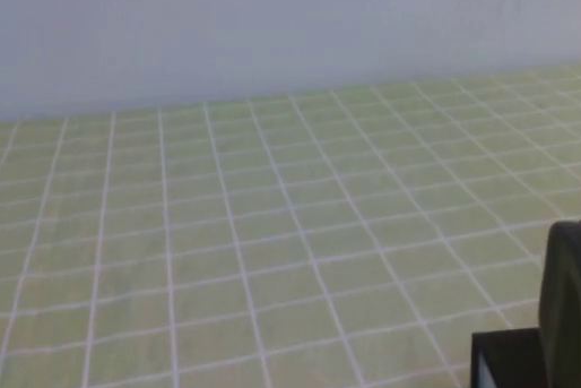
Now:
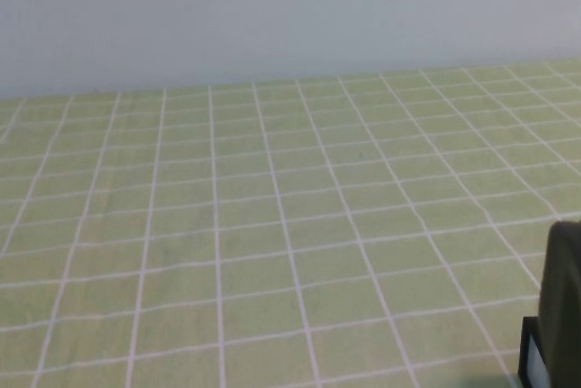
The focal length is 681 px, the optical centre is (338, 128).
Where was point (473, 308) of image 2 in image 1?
[425, 324]
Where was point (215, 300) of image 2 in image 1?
[168, 327]
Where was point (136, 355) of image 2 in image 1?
[89, 387]
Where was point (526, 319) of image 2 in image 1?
[475, 335]
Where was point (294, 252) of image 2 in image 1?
[248, 275]
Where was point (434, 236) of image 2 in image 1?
[387, 253]
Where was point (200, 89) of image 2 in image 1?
[151, 111]
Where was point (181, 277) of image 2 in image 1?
[133, 306]
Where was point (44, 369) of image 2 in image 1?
out of view
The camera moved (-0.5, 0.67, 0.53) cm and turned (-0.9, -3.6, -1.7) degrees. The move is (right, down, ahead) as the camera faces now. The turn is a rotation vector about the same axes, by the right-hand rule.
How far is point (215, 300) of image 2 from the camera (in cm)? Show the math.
In image 1: (168, 327)
Lens distortion: small
Without the rotation = (168, 327) rotated by (0.9, 3.6, 1.7) degrees = (208, 308)
Disparity in y = 308 − 300 = 8 px, too small to triangulate
Depth by eye ≈ 40.1 cm
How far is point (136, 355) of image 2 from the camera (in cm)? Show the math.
In image 1: (89, 387)
Lens distortion: small
Without the rotation = (89, 387) rotated by (0.9, 3.6, 1.7) degrees = (131, 363)
Disparity in y = 363 − 355 = 8 px, too small to triangulate
Depth by eye ≈ 36.2 cm
